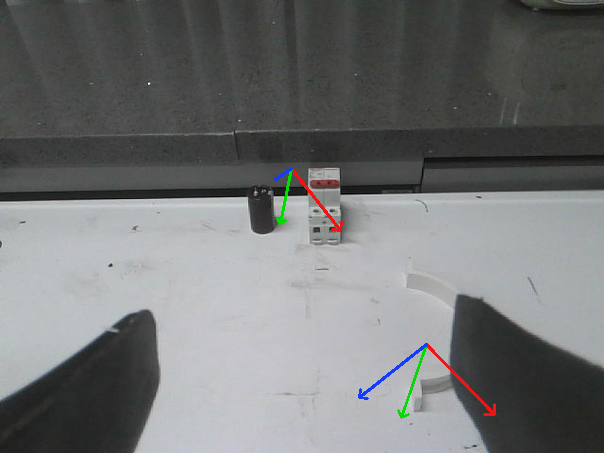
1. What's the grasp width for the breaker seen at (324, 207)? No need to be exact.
Around 3 cm.
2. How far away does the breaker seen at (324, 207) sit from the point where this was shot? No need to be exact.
Around 51 cm.
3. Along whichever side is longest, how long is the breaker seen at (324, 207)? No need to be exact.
Around 8 cm.
